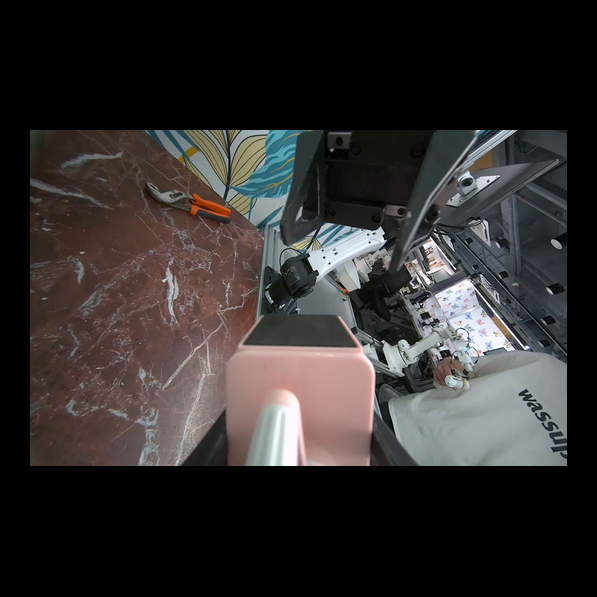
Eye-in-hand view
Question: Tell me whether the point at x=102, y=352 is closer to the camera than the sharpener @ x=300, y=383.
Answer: nope

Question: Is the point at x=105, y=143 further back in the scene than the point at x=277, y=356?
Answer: yep

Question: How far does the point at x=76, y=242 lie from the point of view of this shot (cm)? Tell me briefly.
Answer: 26.3 centimetres.

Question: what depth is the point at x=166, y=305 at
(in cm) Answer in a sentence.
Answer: It's roughly 31.7 centimetres from the lens.

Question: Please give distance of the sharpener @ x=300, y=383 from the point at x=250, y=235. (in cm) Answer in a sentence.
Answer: My estimate is 60.1 centimetres.

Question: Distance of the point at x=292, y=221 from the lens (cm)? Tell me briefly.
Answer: Looks like 12.1 centimetres.

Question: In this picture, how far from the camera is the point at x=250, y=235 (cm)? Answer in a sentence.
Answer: Its depth is about 60.5 centimetres.

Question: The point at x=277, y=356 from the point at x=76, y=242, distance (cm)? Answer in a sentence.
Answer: My estimate is 37.4 centimetres.

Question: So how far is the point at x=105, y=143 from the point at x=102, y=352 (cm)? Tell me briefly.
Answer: About 38.8 centimetres, straight-line.

